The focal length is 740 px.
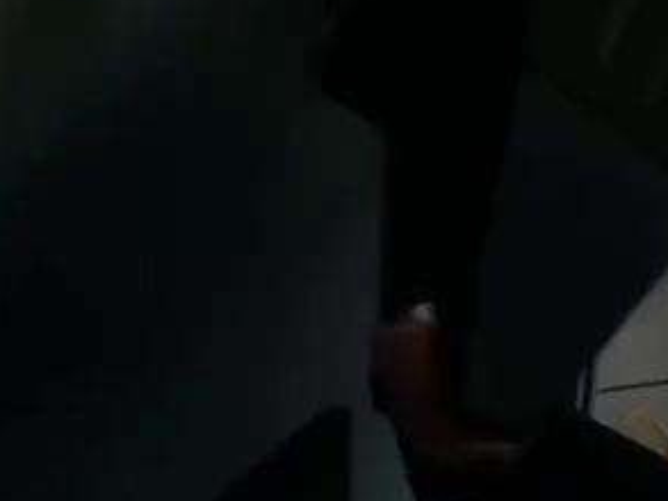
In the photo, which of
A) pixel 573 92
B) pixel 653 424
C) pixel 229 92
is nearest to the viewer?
pixel 573 92

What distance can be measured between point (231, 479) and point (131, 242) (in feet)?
0.317

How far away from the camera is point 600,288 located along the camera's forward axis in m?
0.083

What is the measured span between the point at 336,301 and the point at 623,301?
258mm

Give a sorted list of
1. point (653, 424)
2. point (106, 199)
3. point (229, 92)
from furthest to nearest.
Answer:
point (653, 424), point (229, 92), point (106, 199)

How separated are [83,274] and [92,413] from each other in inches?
1.94

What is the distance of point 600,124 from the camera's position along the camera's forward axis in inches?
3.20

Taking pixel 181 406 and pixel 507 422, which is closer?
pixel 507 422

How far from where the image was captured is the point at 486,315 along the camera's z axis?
0.270ft

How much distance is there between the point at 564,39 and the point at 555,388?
3.8cm

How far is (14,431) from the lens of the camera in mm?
234

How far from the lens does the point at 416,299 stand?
0.307ft

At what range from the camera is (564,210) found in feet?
0.268

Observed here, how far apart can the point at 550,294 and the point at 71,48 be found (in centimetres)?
25.7

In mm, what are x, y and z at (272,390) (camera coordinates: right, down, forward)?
(-25, 57, 302)

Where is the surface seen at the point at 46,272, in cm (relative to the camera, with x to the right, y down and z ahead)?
(-9.8, 0.8, 25.8)

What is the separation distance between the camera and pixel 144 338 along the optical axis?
27.3 centimetres

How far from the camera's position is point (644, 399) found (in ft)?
7.099

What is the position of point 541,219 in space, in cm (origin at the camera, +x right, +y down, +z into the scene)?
(2.3, -0.3, 8.2)

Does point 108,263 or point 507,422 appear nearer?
point 507,422

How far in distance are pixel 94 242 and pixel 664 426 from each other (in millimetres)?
2281

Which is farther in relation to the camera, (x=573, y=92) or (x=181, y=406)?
(x=181, y=406)

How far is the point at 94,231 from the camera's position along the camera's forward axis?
0.274m
